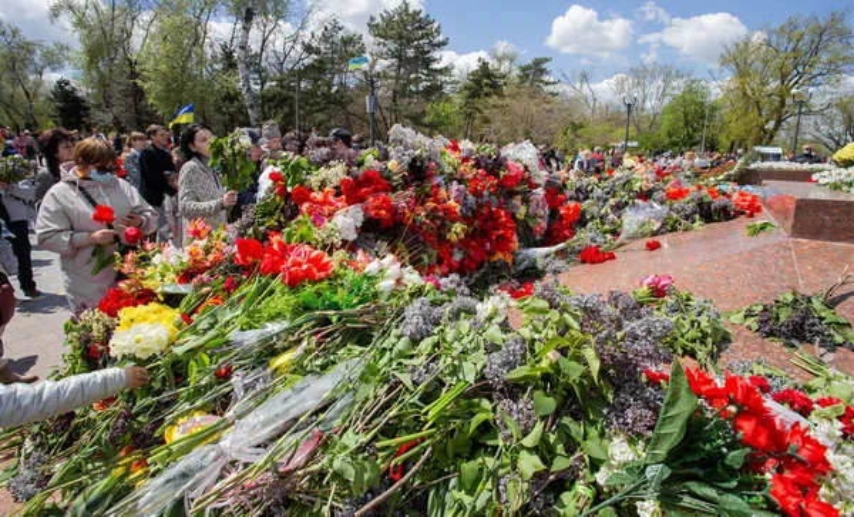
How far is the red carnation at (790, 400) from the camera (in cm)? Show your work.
Opposite edges: (774, 392), (810, 413)
Real size: about 15.1 cm
Size in the image = sqrt((810 - 774)^2 + (413 - 392)^2) = 42 px
Focal length: about 480 px
Depth = focal length * real size / size in the image = 480 * 15.1 / 42 = 172.6 cm
